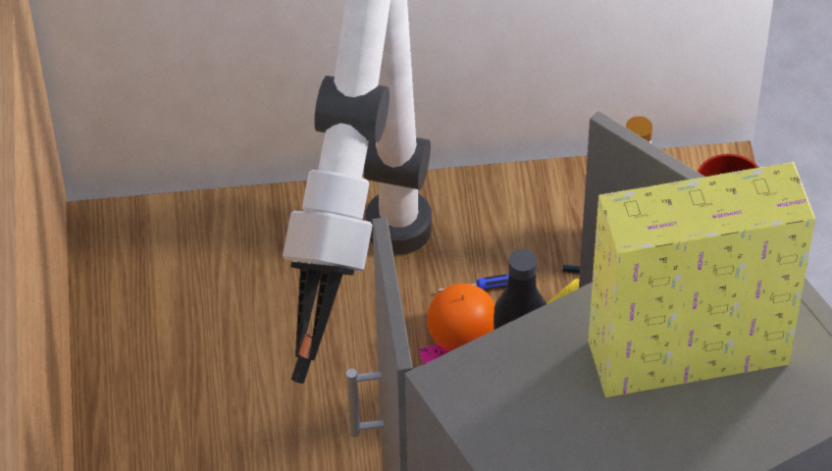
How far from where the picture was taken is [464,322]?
2918mm

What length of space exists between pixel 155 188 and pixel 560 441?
3.325 feet

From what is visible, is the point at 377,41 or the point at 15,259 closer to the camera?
the point at 15,259

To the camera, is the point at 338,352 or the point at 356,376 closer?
the point at 356,376

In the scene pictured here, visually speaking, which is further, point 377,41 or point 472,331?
point 472,331

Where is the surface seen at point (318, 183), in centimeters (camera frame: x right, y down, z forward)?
(-10.0, -5.4, 264.7)

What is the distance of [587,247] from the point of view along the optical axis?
8.718 feet

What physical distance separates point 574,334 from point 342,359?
66.9cm

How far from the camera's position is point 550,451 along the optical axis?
2269 millimetres

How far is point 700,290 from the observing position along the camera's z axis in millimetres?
2201

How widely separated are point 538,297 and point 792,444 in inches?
23.14

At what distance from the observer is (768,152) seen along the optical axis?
4.198m

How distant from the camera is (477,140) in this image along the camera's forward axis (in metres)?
3.146

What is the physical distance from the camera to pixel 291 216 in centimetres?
268.9

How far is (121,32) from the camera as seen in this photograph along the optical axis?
292.6cm

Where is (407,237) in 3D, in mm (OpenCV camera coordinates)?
(-10, 3, 3038)

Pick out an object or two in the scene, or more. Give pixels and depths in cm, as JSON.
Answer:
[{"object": "box", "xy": [699, 278], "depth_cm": 218.5}]

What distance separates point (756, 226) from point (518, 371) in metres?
0.289
